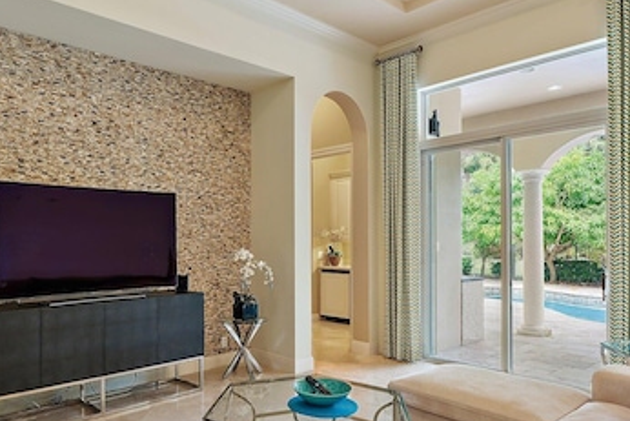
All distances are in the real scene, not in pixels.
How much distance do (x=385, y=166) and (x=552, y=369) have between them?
2.36 meters

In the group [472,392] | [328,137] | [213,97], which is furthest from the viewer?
[328,137]

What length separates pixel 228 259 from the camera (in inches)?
193

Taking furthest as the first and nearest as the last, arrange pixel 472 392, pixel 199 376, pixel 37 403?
pixel 199 376 > pixel 37 403 > pixel 472 392

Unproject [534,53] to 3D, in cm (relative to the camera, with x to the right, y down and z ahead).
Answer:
(173, -123, 441)

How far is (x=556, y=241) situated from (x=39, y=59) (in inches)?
169

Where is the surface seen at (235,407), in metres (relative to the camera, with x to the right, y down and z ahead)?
(-0.41, 1.01, 2.54)

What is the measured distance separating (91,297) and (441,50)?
378 cm

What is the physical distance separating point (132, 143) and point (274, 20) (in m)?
1.59

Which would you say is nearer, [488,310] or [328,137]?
[488,310]

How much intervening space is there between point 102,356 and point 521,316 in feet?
11.4

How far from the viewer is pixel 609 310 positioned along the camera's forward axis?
3.91 m

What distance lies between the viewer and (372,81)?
5.55 metres

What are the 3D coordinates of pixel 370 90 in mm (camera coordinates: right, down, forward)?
(546, -1223, 5533)

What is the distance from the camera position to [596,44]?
4.18 m

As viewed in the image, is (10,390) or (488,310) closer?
(10,390)

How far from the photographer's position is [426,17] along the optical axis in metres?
4.78

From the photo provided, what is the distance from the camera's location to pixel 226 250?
4.89 metres

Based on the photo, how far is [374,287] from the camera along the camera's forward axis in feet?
17.6

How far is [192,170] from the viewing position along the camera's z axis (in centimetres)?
464

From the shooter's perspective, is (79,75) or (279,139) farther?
(279,139)

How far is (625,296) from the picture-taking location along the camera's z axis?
12.5 ft

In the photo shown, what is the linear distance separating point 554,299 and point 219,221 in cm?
301
